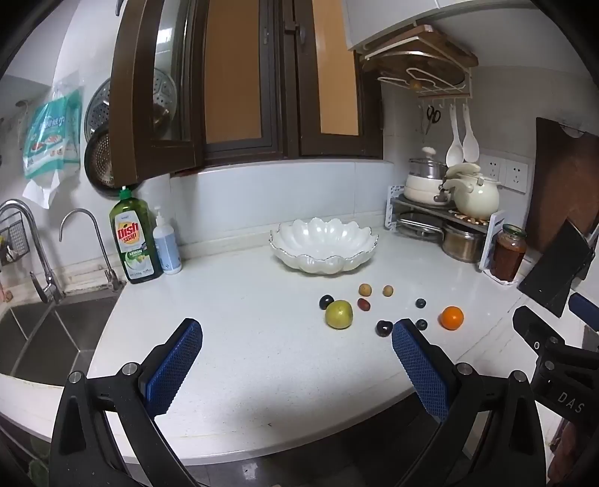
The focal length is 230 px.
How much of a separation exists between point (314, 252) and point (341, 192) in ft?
0.822

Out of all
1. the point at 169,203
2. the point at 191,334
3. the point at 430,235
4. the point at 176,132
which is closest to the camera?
the point at 191,334

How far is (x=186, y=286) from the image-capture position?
50.8 centimetres

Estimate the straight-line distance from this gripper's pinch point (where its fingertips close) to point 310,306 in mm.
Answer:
313

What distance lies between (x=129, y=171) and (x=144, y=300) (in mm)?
305

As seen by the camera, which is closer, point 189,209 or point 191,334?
point 191,334

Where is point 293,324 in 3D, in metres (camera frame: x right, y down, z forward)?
(-0.006, 0.123, 0.390)

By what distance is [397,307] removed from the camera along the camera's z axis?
41.3 cm

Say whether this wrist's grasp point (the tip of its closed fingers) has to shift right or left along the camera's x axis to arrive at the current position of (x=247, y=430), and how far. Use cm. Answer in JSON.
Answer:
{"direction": "left", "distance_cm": 5.9}

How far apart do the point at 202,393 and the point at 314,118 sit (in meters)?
0.797

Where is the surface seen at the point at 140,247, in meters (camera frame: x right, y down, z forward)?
(-0.399, -0.018, 0.489)

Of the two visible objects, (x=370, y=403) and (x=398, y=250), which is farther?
(x=398, y=250)

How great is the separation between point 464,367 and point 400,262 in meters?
0.560

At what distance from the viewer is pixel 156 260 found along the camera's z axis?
53.8cm

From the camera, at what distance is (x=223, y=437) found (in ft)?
0.651

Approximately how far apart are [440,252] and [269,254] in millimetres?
533

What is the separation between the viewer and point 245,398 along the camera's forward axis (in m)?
0.255

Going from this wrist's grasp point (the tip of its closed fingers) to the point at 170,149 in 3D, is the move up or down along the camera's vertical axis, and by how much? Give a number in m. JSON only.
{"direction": "up", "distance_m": 0.260}

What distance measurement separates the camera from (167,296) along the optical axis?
0.469 m

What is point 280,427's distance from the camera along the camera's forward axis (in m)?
0.216

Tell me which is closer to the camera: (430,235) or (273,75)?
(273,75)

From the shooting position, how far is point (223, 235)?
67.5cm

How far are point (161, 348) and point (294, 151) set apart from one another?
2.427 feet

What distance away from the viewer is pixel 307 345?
0.346 m

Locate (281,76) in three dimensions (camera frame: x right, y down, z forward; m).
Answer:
(-0.053, -0.595, 0.601)

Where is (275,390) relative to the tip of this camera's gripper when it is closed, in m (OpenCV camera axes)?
(-0.028, 0.147, 0.137)

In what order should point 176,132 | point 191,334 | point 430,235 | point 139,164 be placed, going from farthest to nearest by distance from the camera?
point 430,235 > point 176,132 > point 139,164 > point 191,334
